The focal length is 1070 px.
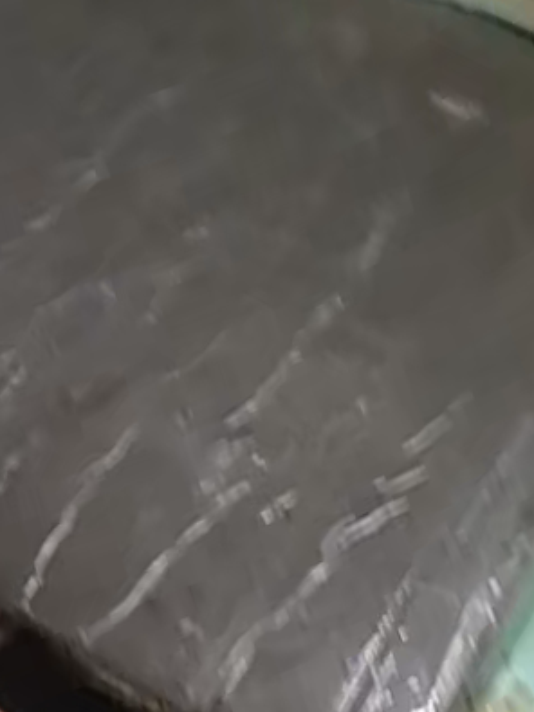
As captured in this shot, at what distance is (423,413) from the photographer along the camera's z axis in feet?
1.29

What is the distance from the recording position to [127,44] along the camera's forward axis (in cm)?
52.3

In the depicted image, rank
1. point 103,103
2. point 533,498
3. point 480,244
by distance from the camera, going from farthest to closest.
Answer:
point 103,103
point 480,244
point 533,498

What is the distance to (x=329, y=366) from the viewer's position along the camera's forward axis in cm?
40.4

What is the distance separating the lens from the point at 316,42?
51.8cm

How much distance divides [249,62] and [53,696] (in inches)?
11.90

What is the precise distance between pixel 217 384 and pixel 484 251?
0.12 metres

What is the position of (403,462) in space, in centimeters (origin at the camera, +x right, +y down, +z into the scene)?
(4.9, 3.8, 38.2)

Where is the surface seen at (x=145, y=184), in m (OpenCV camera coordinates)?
(-0.051, -0.071, 0.468)

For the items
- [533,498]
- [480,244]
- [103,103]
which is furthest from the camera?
[103,103]

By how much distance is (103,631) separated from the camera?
357 millimetres

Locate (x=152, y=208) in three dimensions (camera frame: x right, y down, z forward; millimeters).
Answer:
(-47, -61, 459)

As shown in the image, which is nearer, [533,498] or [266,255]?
[533,498]

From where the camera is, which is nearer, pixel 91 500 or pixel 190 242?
pixel 91 500

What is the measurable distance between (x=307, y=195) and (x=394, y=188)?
0.04 metres

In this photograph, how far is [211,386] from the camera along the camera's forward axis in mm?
404

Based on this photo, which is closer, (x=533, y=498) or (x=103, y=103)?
(x=533, y=498)

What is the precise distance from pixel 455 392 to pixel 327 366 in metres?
0.05

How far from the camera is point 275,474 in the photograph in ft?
1.26

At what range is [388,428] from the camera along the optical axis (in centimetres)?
38.9

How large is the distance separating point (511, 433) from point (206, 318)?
0.13 meters

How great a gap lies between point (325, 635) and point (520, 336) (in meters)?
0.14

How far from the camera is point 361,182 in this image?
45.6cm
